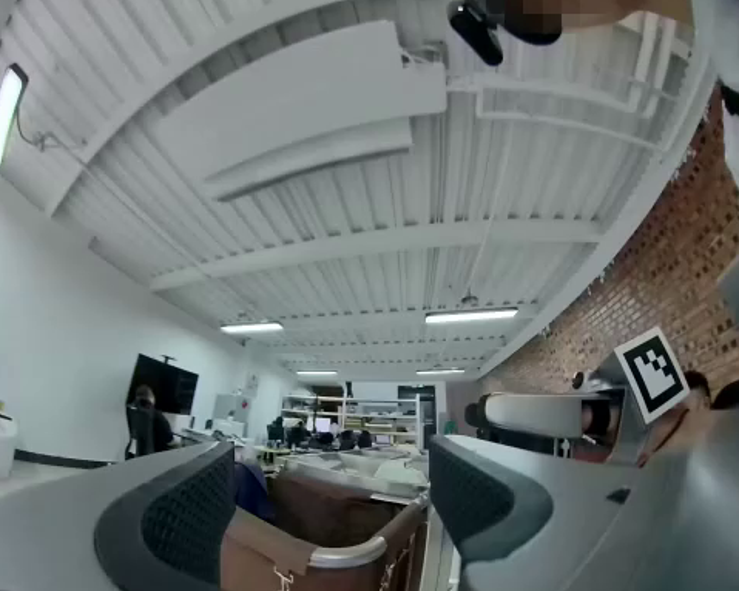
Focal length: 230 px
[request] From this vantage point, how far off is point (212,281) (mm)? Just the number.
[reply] 2978
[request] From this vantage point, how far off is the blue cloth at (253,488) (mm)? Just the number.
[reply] 434
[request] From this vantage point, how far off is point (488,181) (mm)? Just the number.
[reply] 1809
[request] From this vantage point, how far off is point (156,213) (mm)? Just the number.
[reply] 1887
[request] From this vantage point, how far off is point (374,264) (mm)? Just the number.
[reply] 2795
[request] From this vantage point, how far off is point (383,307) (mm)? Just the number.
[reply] 3755
